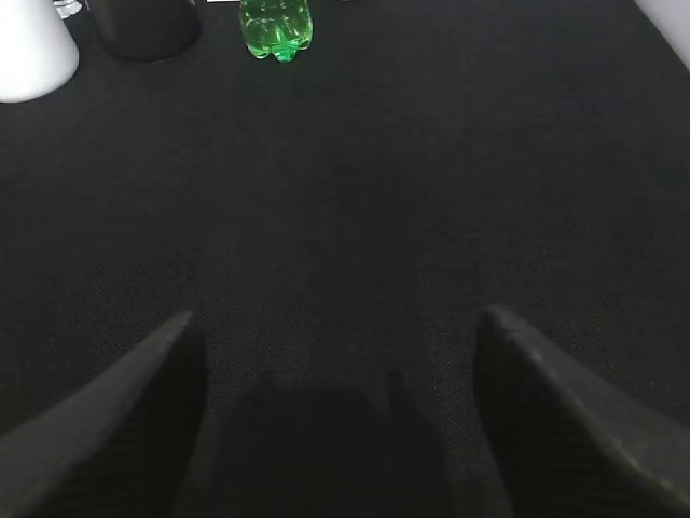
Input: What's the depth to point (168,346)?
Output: 0.099 m
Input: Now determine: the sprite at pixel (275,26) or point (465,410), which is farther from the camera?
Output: the sprite at pixel (275,26)
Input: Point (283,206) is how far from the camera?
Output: 0.298 m
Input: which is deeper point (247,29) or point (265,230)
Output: point (247,29)
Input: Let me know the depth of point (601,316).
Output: 0.246 m
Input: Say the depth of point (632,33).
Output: 0.390 m
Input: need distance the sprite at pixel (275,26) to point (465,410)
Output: 0.291 m
